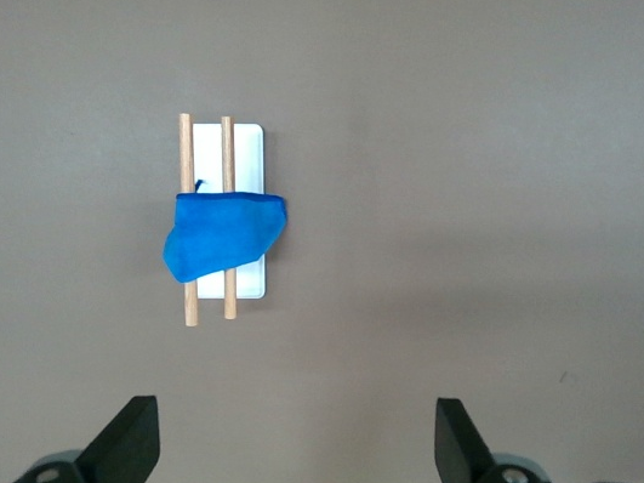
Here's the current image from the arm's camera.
rods pixel ... column 186, row 148
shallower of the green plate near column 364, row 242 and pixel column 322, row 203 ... Not found
tray pixel ... column 248, row 140
